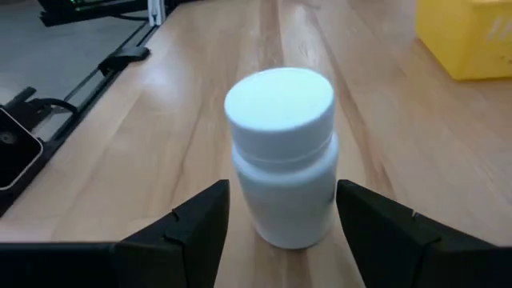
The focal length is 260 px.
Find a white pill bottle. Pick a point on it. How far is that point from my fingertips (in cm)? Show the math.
Where the fingertips would meet: at (282, 190), depth ≈ 10.9 cm
White pill bottle: at (280, 101), depth ≈ 8.3 cm
Forward = object depth - fingertip depth = 8.3 - 10.9 = -2.6 cm
Right of the fingertips ≈ -0.3 cm
Down from the fingertips ≈ -3.3 cm
Distance = √(forward² + right² + down²) = √((-2.6)² + (-0.3)² + (-3.3)²) = 4.2 cm
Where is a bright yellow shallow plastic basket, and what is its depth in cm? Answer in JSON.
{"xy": [462, 26], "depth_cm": 16.2}
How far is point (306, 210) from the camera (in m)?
0.10
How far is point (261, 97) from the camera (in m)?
0.09
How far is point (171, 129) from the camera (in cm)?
20.1
